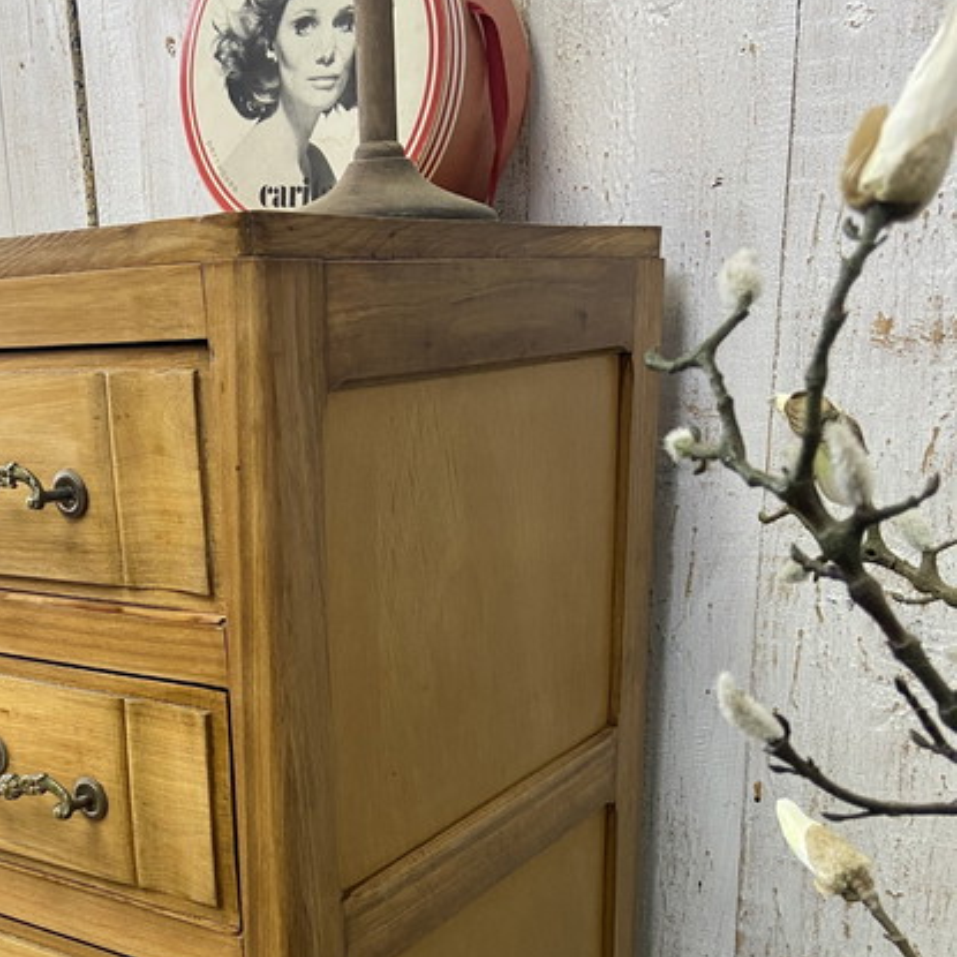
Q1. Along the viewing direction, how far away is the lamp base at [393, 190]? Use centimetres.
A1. 141.3 centimetres.

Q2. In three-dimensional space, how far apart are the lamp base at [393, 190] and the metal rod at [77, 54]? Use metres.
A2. 0.421 metres.

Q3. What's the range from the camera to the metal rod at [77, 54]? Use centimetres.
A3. 168.0 centimetres.

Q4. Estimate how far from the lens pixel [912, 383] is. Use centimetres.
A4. 152.3 centimetres.

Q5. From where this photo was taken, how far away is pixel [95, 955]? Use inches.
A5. 55.8 inches.

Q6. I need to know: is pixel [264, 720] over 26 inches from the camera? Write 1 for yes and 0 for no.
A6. 1

